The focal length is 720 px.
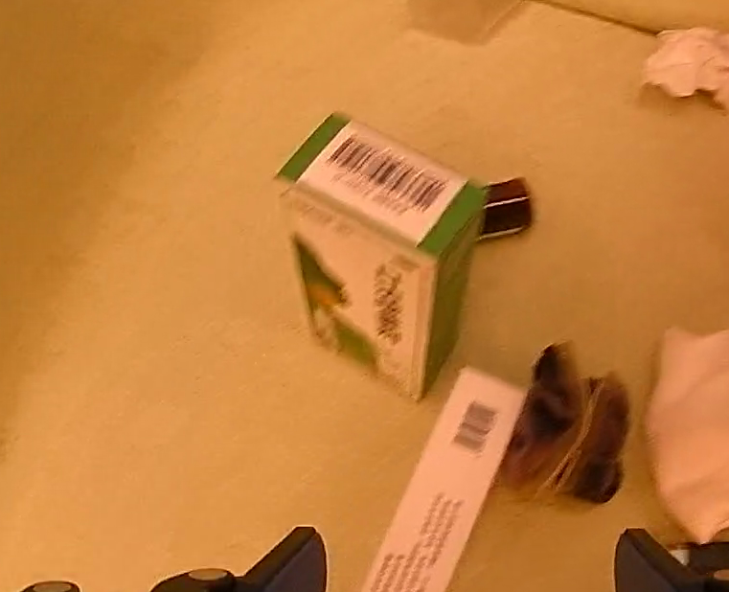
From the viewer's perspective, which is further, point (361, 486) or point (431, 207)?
point (361, 486)

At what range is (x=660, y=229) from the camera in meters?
0.331

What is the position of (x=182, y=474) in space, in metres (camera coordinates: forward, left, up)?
(0.297, 0.079, -0.074)

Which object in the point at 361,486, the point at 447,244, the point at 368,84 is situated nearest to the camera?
the point at 447,244

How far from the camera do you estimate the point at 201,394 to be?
314 mm

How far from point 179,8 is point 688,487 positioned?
0.340 metres

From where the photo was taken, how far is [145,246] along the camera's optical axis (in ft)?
1.170

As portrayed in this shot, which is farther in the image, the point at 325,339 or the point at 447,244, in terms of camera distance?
the point at 325,339

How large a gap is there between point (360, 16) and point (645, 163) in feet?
0.647

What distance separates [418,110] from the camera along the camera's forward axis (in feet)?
1.259

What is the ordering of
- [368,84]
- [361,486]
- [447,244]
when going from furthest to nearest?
[368,84] > [361,486] > [447,244]

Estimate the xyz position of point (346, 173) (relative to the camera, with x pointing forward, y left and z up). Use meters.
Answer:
(0.213, 0.006, 0.036)

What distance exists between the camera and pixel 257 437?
0.301 m

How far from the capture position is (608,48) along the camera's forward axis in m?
0.396

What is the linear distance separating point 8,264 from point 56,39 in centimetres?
10.1

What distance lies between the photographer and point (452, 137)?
372mm

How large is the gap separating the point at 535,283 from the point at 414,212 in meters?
0.133

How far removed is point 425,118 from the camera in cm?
38.0

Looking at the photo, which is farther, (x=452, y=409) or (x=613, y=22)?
(x=613, y=22)

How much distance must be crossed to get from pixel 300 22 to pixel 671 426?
0.320m

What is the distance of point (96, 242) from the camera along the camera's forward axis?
0.346m

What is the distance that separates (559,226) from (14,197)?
9.94 inches

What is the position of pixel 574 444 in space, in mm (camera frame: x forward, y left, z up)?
(259, -78, -55)
